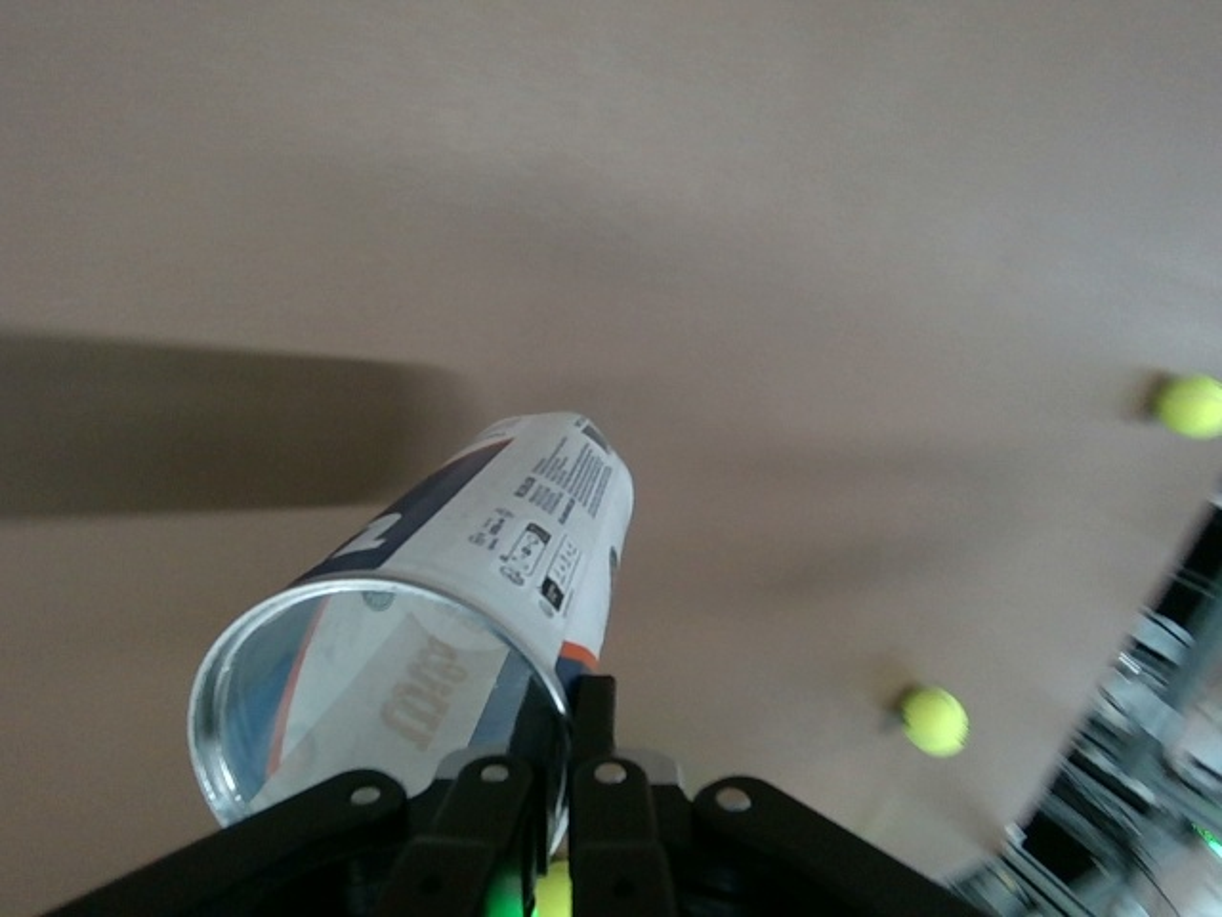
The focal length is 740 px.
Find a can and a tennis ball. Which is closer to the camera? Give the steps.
Can: pixel (443, 635), depth ≈ 21.3 cm
Tennis ball: pixel (1190, 400), depth ≈ 81.3 cm
Compare the depths: 21.3 < 81.3
Closer to the camera: can
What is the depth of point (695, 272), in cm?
42.7
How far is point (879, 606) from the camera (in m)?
0.706
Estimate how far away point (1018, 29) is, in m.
0.479
